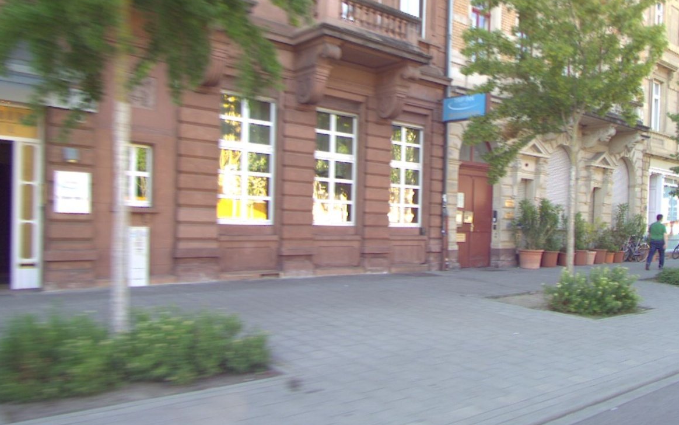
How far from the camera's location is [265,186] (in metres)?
12.4

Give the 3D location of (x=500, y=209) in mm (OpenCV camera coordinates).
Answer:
(4860, -75, 17314)

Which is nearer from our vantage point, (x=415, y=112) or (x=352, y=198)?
(x=352, y=198)

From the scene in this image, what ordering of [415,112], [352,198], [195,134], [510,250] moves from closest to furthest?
[195,134]
[352,198]
[415,112]
[510,250]

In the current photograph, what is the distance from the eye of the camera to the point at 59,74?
671 centimetres

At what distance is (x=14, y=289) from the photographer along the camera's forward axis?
373 inches

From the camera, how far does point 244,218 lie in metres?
12.3

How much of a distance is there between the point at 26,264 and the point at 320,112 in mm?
7046

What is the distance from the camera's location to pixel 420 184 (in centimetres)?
1553

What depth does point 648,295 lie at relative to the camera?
11.7 meters

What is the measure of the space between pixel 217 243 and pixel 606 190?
51.2 feet

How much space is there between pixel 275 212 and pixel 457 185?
575 cm

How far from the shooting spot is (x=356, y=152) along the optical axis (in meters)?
14.1

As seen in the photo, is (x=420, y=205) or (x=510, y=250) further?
(x=510, y=250)

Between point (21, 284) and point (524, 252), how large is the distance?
42.9 feet

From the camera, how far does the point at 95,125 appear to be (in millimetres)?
10147

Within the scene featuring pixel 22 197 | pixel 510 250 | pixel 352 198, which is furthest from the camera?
pixel 510 250

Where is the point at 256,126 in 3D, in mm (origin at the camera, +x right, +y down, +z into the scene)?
(-1811, -1812, 12935)

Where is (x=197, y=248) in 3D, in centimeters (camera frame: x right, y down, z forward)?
(-269, 66, 1113)

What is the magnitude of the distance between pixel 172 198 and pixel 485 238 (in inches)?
388

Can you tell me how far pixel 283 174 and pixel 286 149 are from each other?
0.53 metres

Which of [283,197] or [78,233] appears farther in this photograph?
[283,197]

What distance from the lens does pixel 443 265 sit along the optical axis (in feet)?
50.4
